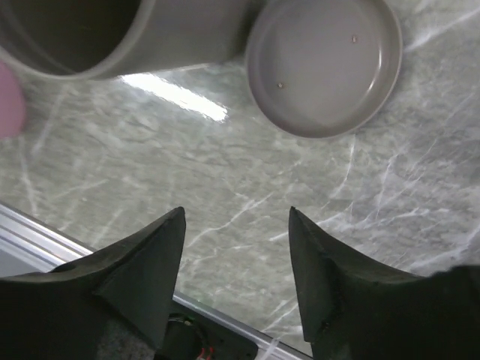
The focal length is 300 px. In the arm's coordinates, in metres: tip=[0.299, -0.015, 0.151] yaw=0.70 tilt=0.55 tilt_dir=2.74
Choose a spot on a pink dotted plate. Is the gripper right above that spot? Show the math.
Pink dotted plate: at (12, 101)
Where the gripper would land: (282, 142)
Gap right in the image ~ -0.317 m
Gap up in the image ~ 0.027 m
Image right, in the arm's axes = (cos(yaw), sin(yaw)) = (cos(0.70), sin(0.70)) = (0.765, 0.644)
Image up, in the arm's axes = (-sin(yaw), cos(yaw)) = (-0.644, 0.765)
Move = gap right * image right + gap up * image up = -0.317 * (0.765, 0.644) + 0.027 * (-0.644, 0.765) = (-0.260, -0.183) m
Goal = tip + move = (0.299, -0.015) + (-0.260, -0.183) = (0.039, -0.198) m
Length of the move = sqrt((-0.260)**2 + (-0.183)**2) = 0.318 m
Lined up (within 0.02 m)? 0.318 >= 0.02, so no
